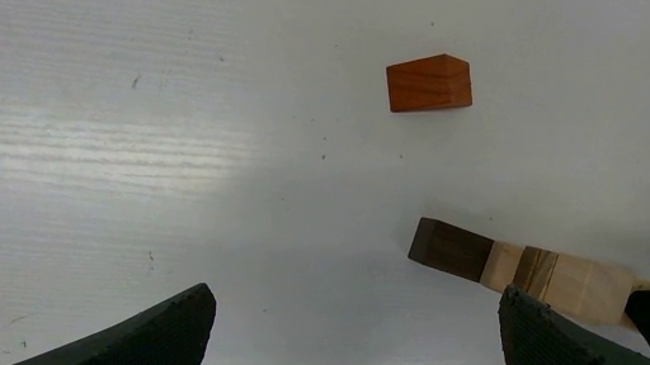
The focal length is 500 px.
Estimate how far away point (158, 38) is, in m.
0.286
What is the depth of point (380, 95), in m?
0.324
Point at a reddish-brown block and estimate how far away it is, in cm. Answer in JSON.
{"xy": [437, 83], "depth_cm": 30.8}
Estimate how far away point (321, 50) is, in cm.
31.1
